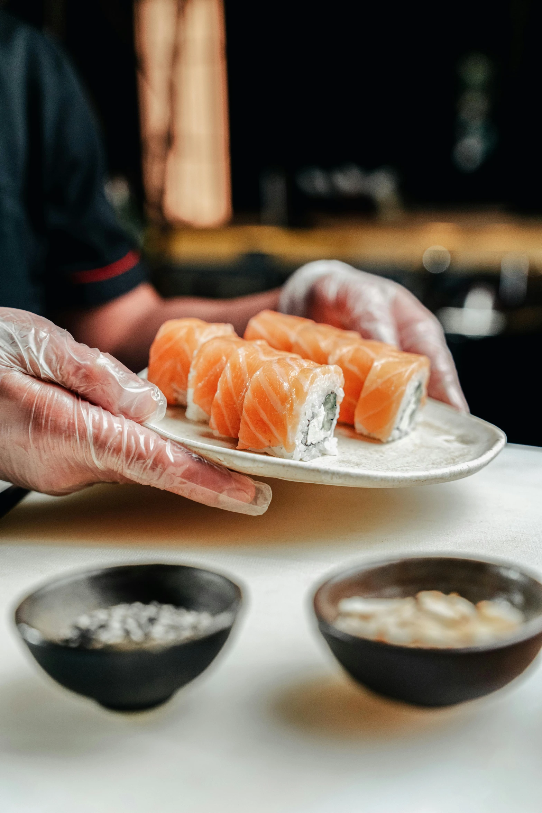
Which is farther away in this picture, the black ceramic bowl at 128,665 or the transparent plastic glove at 375,316? Reply in plain English. -> The transparent plastic glove, by depth.
Need the black ceramic bowl at 128,665's length. Reply in plain English. -> It's 8.1 cm long.
